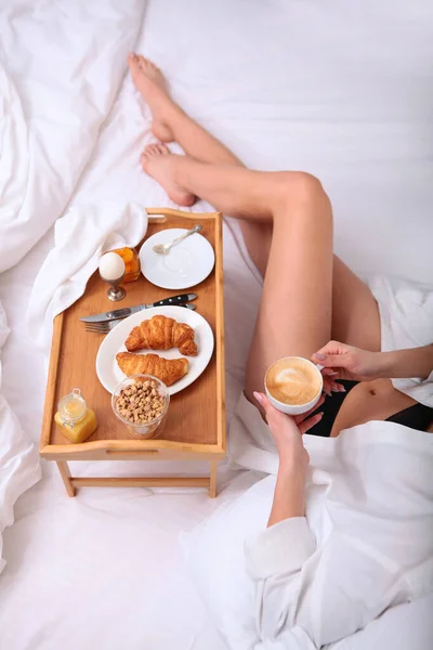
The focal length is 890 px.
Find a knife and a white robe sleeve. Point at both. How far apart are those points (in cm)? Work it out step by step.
Knife: at (139, 308), depth ≈ 163.8 cm
White robe sleeve: at (279, 582), depth ≈ 137.3 cm
Difference across the image ≈ 48.8 cm
Depth difference = 163.8 - 137.3 = 26.5 cm
Total distance = √(difference across the image² + depth difference²) = √(48.8² + 26.5²) = 55.5 cm
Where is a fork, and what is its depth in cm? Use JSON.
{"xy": [113, 323], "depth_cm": 162.2}
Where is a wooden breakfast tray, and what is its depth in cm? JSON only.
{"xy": [185, 405], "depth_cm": 154.9}
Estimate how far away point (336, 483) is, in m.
1.463
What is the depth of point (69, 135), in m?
1.967
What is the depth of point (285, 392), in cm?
147.9
